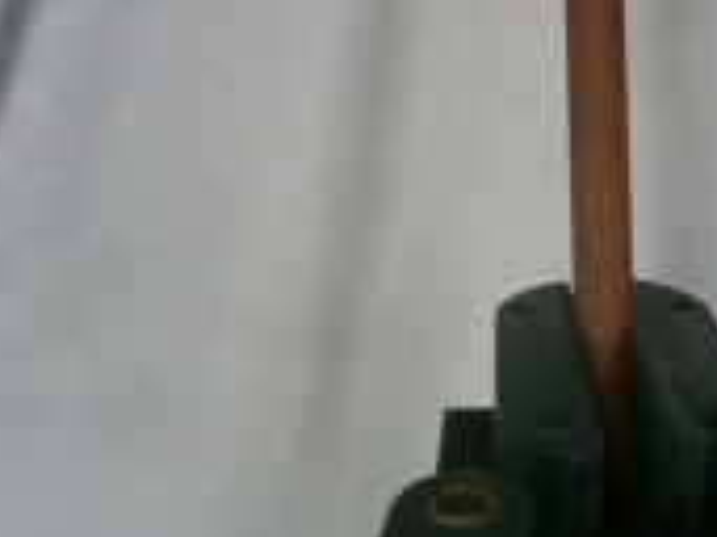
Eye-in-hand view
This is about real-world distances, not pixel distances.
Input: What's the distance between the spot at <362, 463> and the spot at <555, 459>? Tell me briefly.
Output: Approximately 9.3 centimetres.
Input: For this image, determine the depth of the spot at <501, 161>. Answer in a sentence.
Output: The spot at <501, 161> sits about 17.4 centimetres away.
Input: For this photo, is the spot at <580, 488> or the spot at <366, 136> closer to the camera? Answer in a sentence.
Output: The closer one is the spot at <580, 488>.
